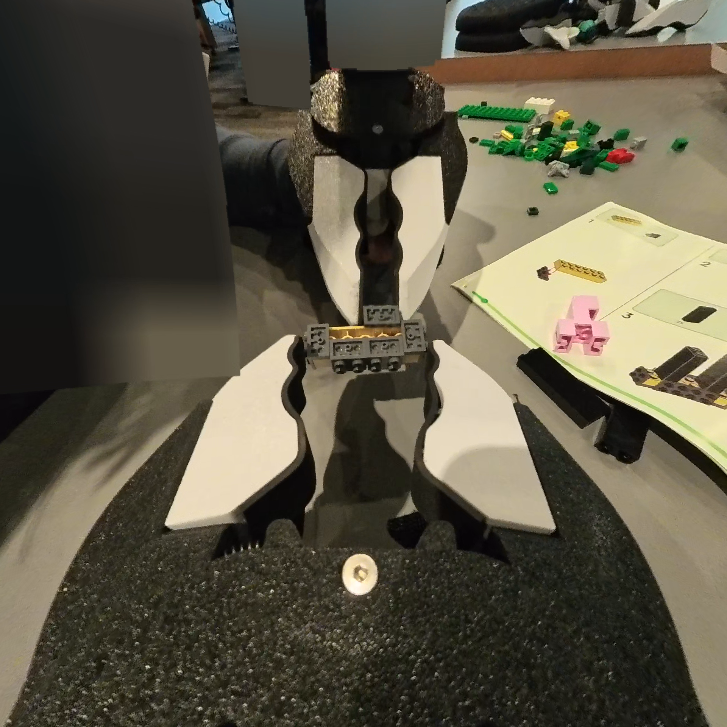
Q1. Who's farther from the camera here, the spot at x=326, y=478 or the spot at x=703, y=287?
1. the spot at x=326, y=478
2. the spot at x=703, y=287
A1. 2.

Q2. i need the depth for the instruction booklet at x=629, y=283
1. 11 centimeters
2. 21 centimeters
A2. 2.

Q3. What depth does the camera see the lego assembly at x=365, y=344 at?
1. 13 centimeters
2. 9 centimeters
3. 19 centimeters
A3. 1.

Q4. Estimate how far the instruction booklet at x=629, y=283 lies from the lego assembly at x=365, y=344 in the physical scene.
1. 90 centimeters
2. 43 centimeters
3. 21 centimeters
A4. 3.

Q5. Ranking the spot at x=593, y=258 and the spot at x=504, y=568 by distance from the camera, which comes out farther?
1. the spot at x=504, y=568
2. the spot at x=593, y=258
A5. 2.

